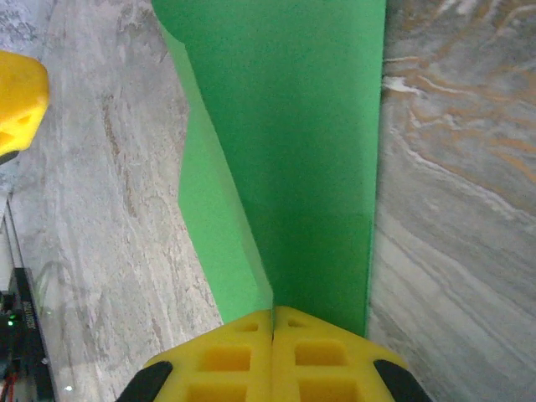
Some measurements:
how far is the green paper at (287, 70) away from the gripper tips
In centimetres, please. -> I'd put it at 7.4 centimeters.
